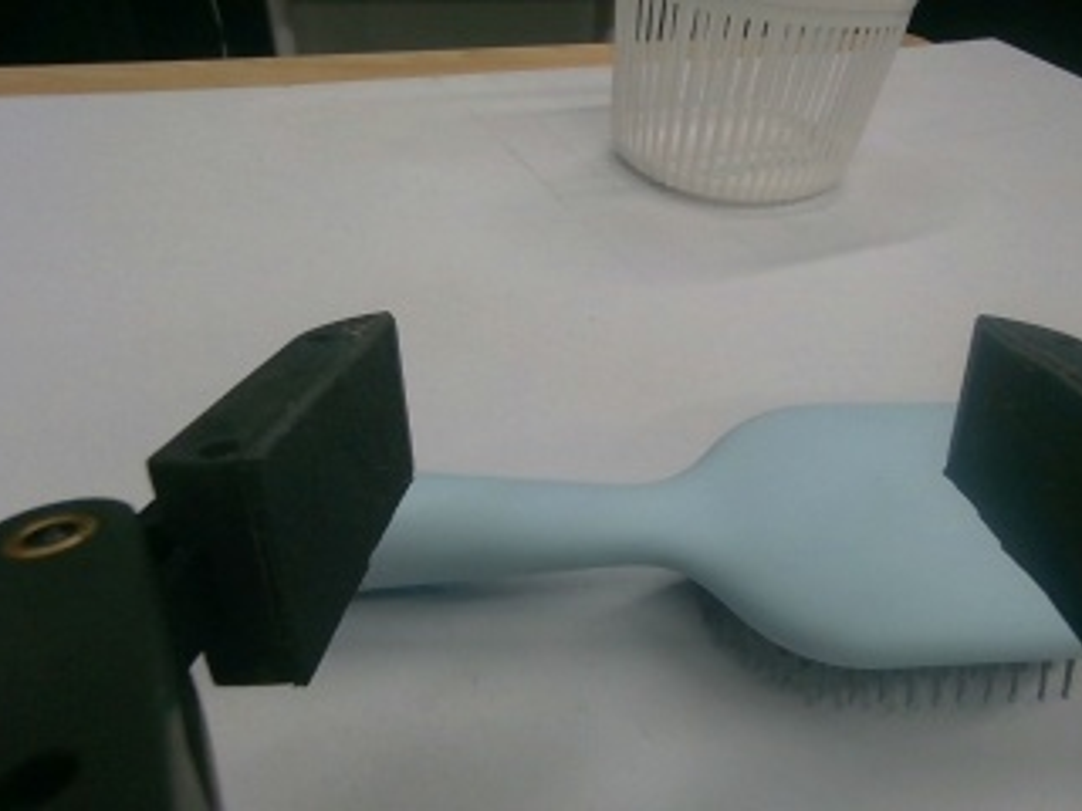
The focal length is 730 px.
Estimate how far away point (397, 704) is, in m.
0.151
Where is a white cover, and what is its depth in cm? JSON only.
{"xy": [184, 217], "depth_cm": 27.2}
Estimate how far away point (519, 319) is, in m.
0.255
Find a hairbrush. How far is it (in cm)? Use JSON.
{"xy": [775, 522], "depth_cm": 16.0}
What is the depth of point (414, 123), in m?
0.367
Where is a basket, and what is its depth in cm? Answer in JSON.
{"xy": [755, 92], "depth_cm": 30.7}
